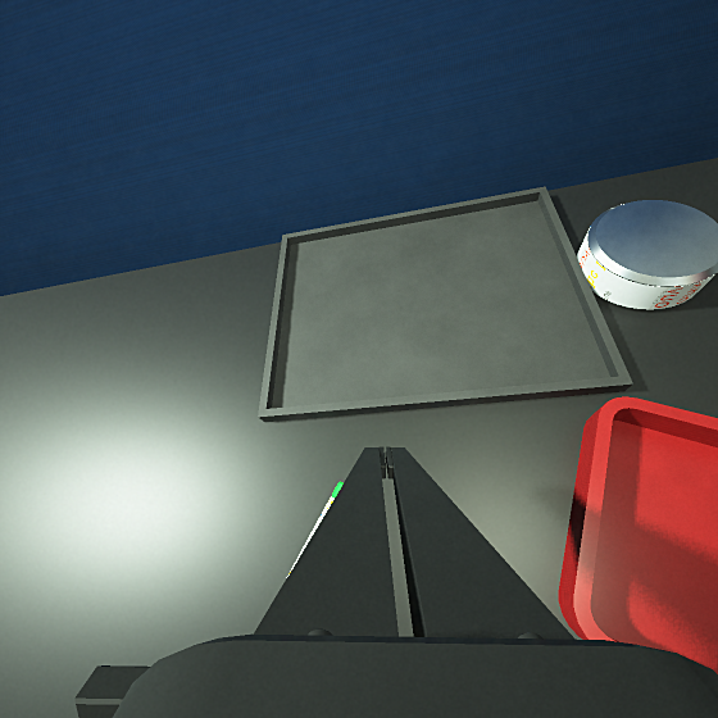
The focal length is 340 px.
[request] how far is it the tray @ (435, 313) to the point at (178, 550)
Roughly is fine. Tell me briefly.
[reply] About 26 centimeters apart.
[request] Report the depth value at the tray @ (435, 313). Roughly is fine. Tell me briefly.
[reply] Roughly 29 centimeters from the viewpoint.
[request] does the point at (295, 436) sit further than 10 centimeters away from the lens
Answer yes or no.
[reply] Yes.
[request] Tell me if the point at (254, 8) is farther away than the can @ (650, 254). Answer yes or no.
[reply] Yes.
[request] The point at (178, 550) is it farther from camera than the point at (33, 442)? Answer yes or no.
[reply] No.
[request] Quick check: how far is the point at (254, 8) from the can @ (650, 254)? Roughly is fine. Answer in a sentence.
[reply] My estimate is 44 centimeters.
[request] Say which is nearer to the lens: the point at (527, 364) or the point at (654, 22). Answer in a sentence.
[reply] The point at (527, 364) is the nearer one.
